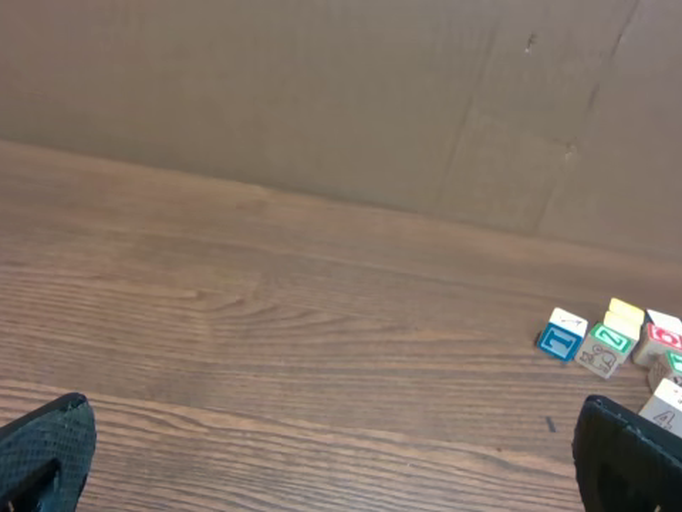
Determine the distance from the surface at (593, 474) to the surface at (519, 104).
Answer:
55.7 centimetres
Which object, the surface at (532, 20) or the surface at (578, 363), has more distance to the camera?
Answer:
the surface at (532, 20)
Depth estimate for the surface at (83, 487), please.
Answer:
8.3 centimetres
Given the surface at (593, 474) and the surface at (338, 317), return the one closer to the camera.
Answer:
the surface at (593, 474)
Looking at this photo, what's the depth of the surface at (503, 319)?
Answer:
44.7 centimetres
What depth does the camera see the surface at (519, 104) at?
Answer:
56.4 centimetres
